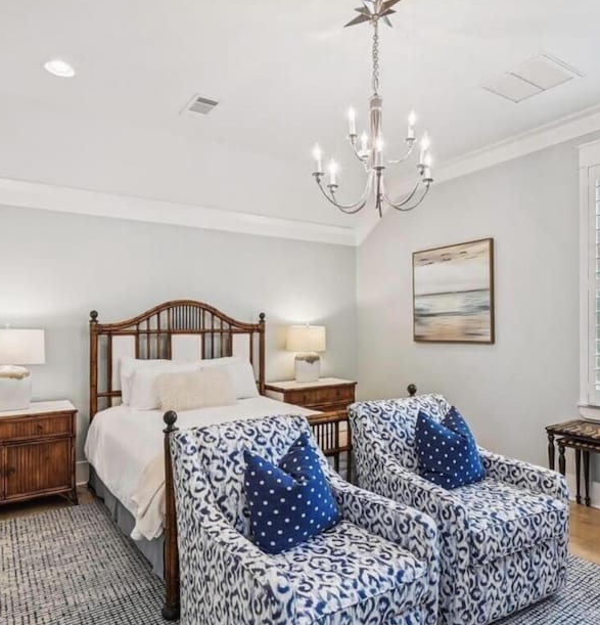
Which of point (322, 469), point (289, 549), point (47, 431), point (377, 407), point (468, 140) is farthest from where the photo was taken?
point (468, 140)

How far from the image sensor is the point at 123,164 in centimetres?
403

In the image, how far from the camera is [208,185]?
177 inches

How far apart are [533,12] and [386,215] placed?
2.92 meters

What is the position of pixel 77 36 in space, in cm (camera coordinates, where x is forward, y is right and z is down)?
(263, -120, -148)

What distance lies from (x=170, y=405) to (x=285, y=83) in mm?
2389

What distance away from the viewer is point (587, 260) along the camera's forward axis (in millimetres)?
3554

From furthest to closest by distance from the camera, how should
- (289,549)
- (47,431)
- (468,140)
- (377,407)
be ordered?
(468,140) → (47,431) → (377,407) → (289,549)

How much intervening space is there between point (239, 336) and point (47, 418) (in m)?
1.85

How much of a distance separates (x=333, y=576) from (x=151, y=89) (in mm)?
3061

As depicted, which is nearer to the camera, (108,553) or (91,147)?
(108,553)

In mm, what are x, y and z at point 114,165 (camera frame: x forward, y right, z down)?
(4008, -1527, -1213)

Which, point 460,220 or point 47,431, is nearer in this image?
point 47,431

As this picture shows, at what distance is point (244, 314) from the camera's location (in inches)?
192

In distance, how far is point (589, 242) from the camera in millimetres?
3546

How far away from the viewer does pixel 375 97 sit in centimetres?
238

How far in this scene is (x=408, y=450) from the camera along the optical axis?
102 inches

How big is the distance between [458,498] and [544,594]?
0.59 m

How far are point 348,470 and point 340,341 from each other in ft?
9.34

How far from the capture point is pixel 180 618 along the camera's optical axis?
2116 mm

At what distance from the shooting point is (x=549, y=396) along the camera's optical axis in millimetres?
3766

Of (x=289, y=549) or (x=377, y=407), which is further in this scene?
(x=377, y=407)

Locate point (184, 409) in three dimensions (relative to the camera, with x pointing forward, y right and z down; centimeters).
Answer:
(360, -86, 73)
